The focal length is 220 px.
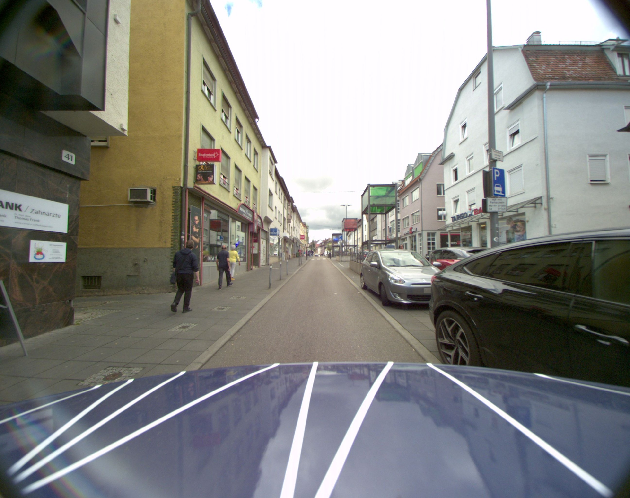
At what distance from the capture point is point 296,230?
152ft

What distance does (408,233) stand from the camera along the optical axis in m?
30.9

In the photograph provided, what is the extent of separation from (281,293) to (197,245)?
12.2 feet

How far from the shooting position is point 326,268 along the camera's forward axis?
1897cm

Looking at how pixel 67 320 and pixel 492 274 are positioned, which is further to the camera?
pixel 67 320

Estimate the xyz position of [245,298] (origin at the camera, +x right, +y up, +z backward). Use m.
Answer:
(-2.40, -1.60, -7.51)

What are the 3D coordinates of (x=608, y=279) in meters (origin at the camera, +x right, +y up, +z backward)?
(1.91, -0.19, -1.45)

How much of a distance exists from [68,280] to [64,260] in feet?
1.24

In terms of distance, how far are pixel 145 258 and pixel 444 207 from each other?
28.9 meters

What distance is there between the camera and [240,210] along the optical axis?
40.0 ft

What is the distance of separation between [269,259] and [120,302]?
45.3 feet

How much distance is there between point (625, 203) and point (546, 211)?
4.17m

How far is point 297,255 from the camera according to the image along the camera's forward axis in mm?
46558

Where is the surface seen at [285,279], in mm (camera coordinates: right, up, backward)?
(-1727, -1559, -12496)

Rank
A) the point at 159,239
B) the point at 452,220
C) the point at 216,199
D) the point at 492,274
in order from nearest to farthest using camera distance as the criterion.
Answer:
the point at 492,274 → the point at 159,239 → the point at 216,199 → the point at 452,220

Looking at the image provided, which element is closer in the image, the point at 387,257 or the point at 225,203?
the point at 387,257

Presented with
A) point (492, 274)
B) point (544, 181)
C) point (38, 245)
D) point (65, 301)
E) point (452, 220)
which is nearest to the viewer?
point (492, 274)

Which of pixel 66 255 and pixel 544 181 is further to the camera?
pixel 544 181

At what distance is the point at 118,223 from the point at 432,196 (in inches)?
1123

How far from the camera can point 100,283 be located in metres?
7.20

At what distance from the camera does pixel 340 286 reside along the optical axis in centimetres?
978

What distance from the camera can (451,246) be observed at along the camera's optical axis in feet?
86.5

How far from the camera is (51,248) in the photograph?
3900mm
